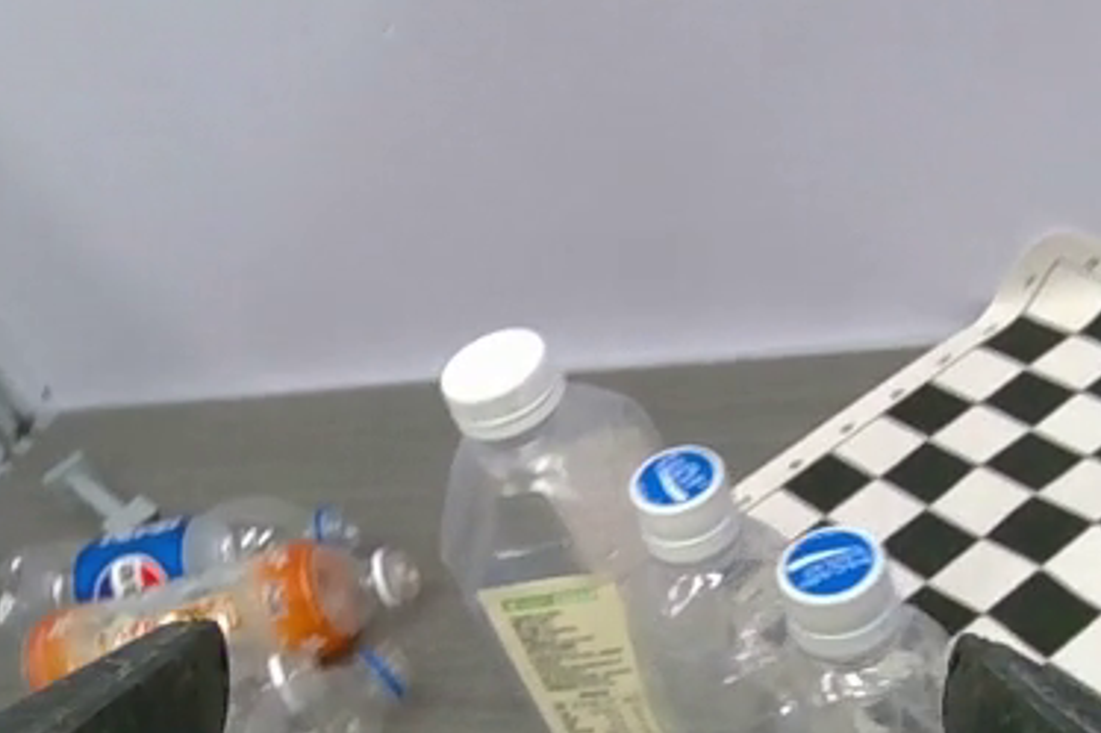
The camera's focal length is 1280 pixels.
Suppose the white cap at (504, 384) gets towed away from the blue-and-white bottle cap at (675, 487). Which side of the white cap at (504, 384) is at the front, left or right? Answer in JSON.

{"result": "left"}

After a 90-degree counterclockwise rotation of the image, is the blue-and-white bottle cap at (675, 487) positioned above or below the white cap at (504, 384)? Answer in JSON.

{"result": "above"}

